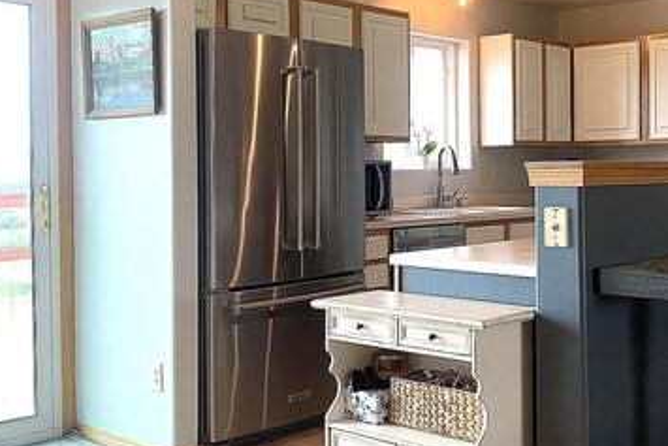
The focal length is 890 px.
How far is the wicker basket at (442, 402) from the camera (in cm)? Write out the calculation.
Endpoints: (388, 406), (484, 406)
Actual size ~ 29.1 cm
Apparent size = 484 - 388 = 96 px
Distance from the camera = focal length * actual size / apparent size = 890 * 29.1 / 96 = 269.8 cm
